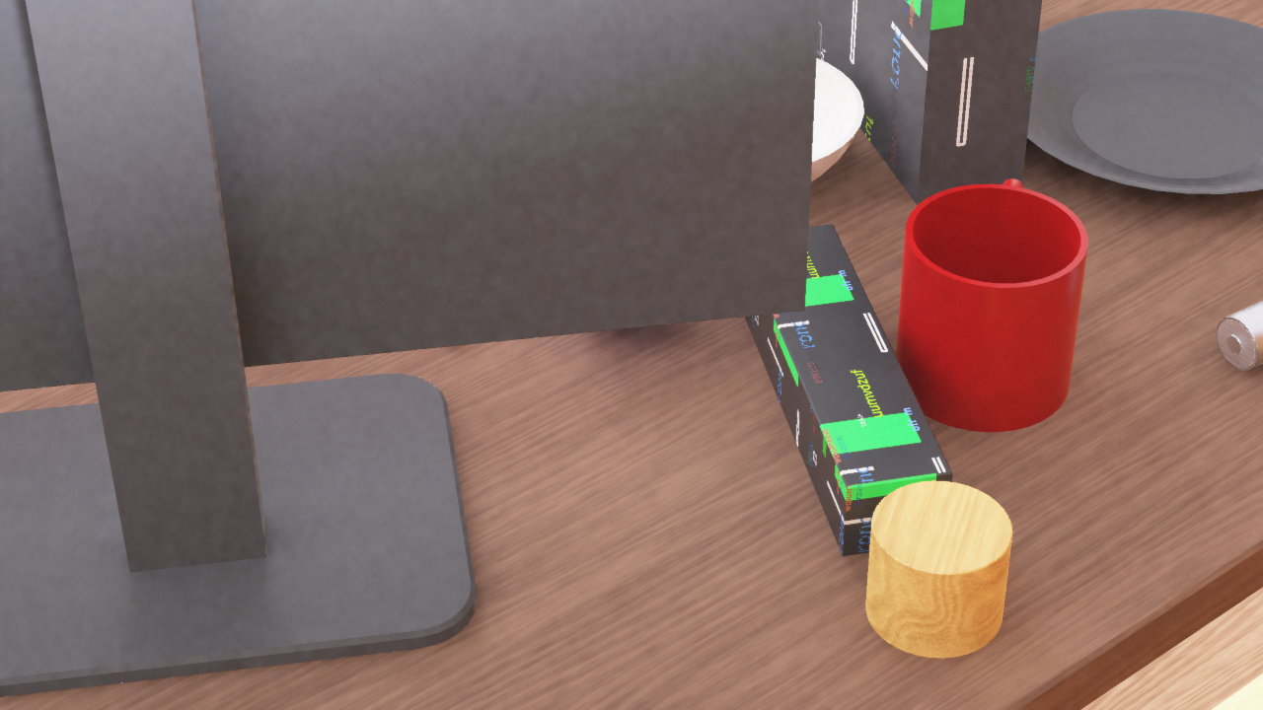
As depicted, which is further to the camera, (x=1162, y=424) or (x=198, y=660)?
(x=1162, y=424)

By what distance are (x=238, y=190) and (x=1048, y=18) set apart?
1.949 feet

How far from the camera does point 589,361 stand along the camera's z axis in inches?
43.33

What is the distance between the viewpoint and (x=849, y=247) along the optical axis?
1171 millimetres

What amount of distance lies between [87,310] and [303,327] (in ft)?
0.30

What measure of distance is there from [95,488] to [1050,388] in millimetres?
413

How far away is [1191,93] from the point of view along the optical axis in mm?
1273

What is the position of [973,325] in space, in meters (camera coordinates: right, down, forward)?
(0.145, -0.012, 1.025)

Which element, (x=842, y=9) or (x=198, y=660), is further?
(x=842, y=9)

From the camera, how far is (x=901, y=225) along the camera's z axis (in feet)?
3.89

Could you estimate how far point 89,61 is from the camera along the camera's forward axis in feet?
2.73

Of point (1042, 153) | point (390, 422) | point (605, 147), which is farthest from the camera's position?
point (1042, 153)

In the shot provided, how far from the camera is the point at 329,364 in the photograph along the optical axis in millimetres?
1100

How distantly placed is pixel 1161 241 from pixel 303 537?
0.45 metres

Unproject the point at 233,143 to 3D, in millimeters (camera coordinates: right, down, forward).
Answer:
(-147, -78, 893)

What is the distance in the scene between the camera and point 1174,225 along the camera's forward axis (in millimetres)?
1183

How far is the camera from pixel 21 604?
0.96m
